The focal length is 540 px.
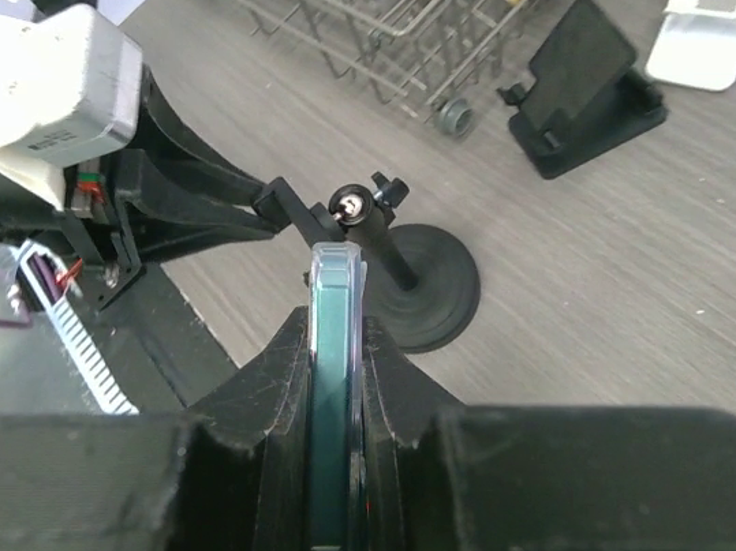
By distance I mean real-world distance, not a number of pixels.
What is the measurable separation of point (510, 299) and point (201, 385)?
0.925 feet

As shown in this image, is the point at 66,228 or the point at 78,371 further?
the point at 78,371

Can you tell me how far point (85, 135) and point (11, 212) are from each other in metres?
0.09

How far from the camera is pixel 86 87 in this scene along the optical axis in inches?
6.00

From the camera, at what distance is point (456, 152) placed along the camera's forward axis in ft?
1.60

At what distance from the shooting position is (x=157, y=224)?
0.880 ft

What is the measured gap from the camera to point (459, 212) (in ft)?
1.54

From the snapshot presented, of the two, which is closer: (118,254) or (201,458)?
(201,458)

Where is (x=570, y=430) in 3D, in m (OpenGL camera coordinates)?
(0.012, -0.009, -0.033)

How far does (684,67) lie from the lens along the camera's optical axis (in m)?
0.45

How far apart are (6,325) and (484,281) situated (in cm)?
50.4

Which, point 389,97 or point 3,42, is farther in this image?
point 389,97

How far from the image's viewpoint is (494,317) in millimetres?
434

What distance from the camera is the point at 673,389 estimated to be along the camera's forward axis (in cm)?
38.5

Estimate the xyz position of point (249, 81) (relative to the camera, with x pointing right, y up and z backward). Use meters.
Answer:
(-0.132, 0.217, -0.583)

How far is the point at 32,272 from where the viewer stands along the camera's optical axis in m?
0.58

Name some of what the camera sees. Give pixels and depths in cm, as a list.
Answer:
- phone (333, 278): 11.7 cm

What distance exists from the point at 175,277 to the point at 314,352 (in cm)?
45.8
